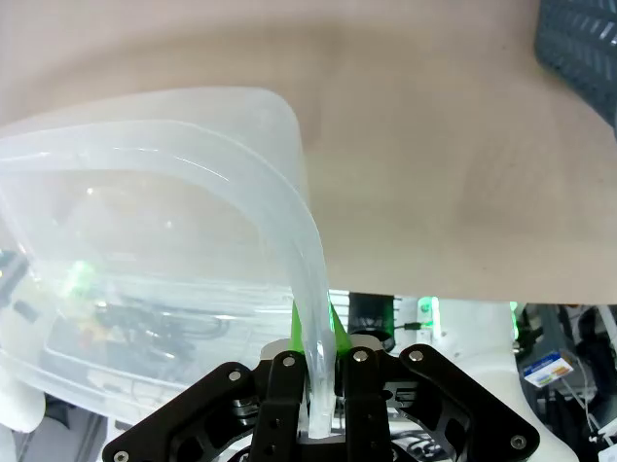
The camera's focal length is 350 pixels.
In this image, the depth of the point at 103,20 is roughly 22.2 centimeters.
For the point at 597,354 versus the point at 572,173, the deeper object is the point at 597,354.
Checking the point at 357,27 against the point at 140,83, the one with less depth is the point at 357,27.
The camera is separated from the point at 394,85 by 24.1 centimeters.
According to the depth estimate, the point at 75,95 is 26.9 centimeters from the camera.
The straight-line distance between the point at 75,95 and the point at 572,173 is 47.0 centimeters.
